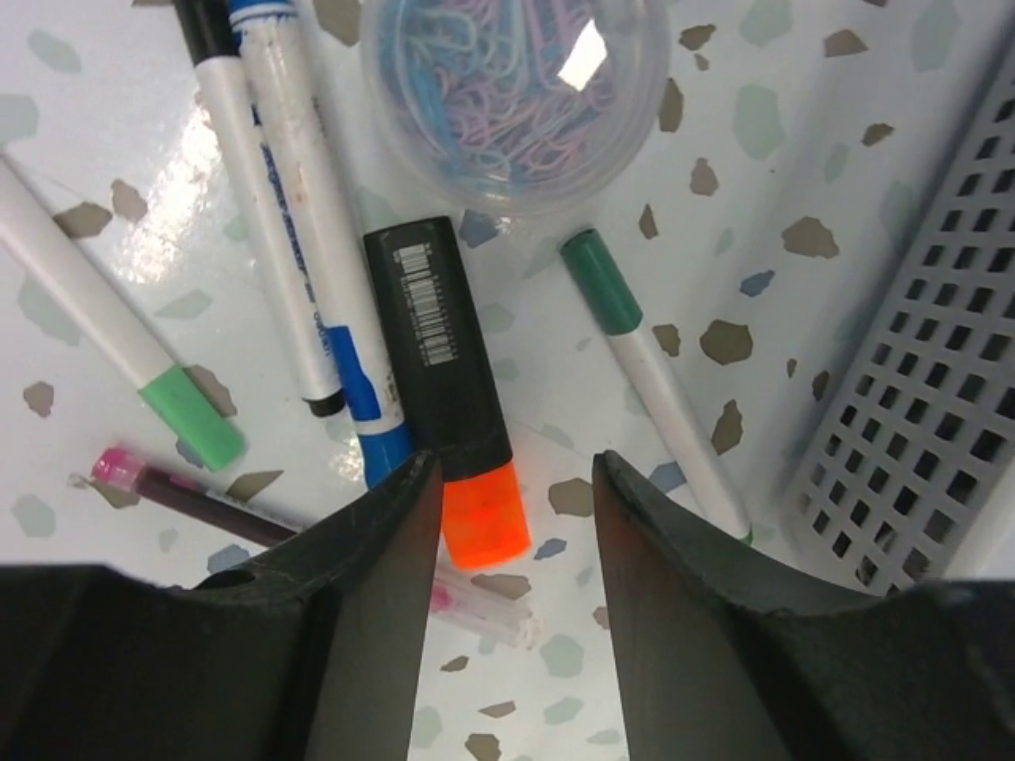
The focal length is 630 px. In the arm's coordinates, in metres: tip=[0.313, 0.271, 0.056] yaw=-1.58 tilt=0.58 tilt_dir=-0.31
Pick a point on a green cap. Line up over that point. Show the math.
Green cap: pixel (175, 397)
Where the gripper would land: (494, 418)
Error right in the picture ≈ -0.086 m
Error up in the picture ≈ 0.010 m
Picture right, in the arm's axes = (cos(yaw), sin(yaw)) = (cos(-1.58), sin(-1.58)) = (-0.009, -1.000)
Picture up, in the arm's axes = (-sin(yaw), cos(yaw)) = (1.000, -0.009)
Move = error right × picture right + error up × picture up = -0.086 × (-0.009, -1.000) + 0.010 × (1.000, -0.009) = (0.011, 0.086) m
New position = tip + move = (0.313, 0.271) + (0.011, 0.086) = (0.324, 0.357) m
Length of the move = √(0.011² + 0.086²) = 0.087 m
Lined up already (within 0.02 m)? 0.087 ≥ 0.02, so no
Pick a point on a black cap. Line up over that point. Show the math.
Black cap: pixel (206, 27)
Where the gripper would land: (494, 418)
Error right in the picture ≈ -0.065 m
Error up in the picture ≈ 0.099 m
Picture right, in the arm's axes = (cos(yaw), sin(yaw)) = (cos(-1.58), sin(-1.58)) = (-0.009, -1.000)
Picture up, in the arm's axes = (-sin(yaw), cos(yaw)) = (1.000, -0.009)
Move = error right × picture right + error up × picture up = -0.065 × (-0.009, -1.000) + 0.099 × (1.000, -0.009) = (0.100, 0.064) m
New position = tip + move = (0.313, 0.271) + (0.100, 0.064) = (0.413, 0.335) m
Length of the move = √(0.100² + 0.064²) = 0.119 m
Lined up already (within 0.02 m)? 0.119 ≥ 0.02, so no
